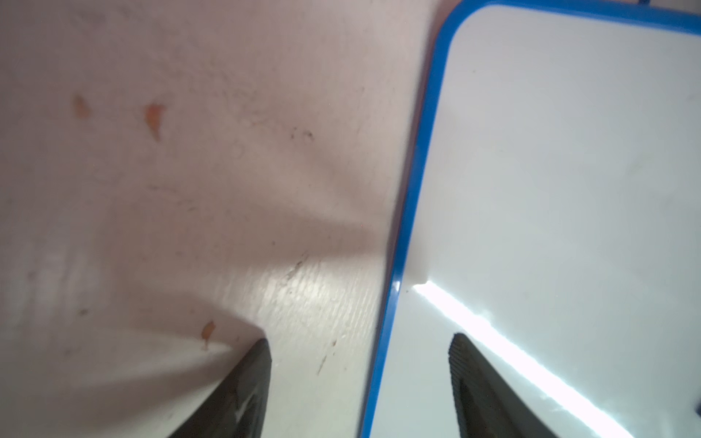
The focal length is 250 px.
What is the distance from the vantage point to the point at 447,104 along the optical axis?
9.8cm

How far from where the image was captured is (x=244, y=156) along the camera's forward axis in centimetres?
7.2

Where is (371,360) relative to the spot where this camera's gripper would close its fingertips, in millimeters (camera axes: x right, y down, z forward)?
(11, 26, 42)

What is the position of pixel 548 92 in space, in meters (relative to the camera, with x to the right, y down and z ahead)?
(0.074, -0.043, 0.092)

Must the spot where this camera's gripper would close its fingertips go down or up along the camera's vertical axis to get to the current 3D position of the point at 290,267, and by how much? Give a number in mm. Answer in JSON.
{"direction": "up", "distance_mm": 32}

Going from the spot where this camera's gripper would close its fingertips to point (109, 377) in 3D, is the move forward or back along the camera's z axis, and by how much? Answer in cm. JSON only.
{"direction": "back", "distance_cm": 2.4}

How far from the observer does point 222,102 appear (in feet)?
0.215

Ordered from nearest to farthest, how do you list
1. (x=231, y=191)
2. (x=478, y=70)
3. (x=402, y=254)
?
(x=231, y=191), (x=478, y=70), (x=402, y=254)

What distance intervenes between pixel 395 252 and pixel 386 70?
0.072 m

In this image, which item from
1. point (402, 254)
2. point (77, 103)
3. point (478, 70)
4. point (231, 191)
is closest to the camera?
point (77, 103)

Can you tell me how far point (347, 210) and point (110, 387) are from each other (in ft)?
0.291

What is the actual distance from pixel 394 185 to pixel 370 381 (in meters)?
0.110

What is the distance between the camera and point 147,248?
0.218ft

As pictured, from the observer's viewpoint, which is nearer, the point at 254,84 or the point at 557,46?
the point at 254,84

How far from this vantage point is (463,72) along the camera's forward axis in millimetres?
96

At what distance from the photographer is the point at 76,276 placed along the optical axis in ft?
0.198

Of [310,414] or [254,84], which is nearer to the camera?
[254,84]

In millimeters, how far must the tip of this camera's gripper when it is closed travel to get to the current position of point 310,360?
28

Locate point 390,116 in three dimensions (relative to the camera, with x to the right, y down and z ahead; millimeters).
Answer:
(14, -35, 93)

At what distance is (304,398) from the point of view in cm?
11.7

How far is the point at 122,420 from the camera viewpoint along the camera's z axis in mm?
77

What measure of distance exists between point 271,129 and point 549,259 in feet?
0.420

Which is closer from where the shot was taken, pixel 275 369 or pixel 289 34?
pixel 289 34

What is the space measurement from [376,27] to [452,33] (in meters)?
0.031

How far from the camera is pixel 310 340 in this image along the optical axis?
108 mm

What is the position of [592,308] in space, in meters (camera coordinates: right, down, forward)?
(0.116, 0.042, 0.117)
